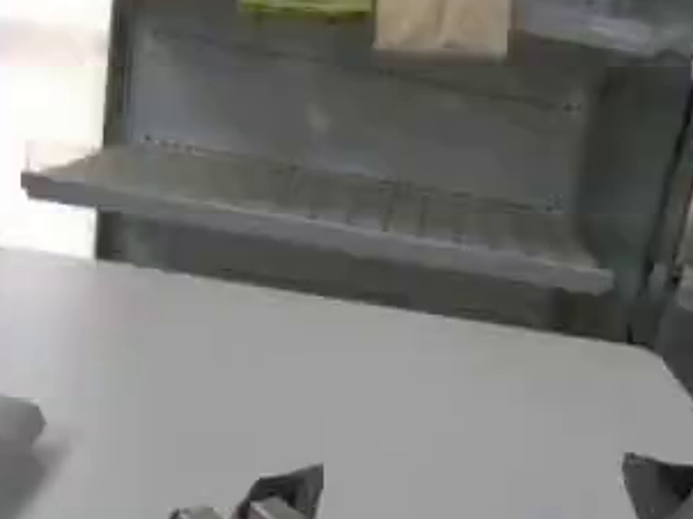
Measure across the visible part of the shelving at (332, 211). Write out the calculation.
Physical size ≈ 85.8 cm
Endpoints: (63, 166), (588, 254)
Apparent size = √((588 − 63)² + (254 − 166)²) = 532 px
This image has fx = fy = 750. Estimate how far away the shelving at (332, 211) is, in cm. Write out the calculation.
Distance from the camera = focal length × physical size ÷ apparent size = 750 × 85.8 ÷ 532 = 121.0 cm
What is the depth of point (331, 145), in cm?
146.1
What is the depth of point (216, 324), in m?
0.521
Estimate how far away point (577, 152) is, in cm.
149.4
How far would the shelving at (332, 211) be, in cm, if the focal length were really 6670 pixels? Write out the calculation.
Distance from the camera = focal length × physical size ÷ apparent size = 6670 × 85.8 ÷ 532 = 1075.7 cm
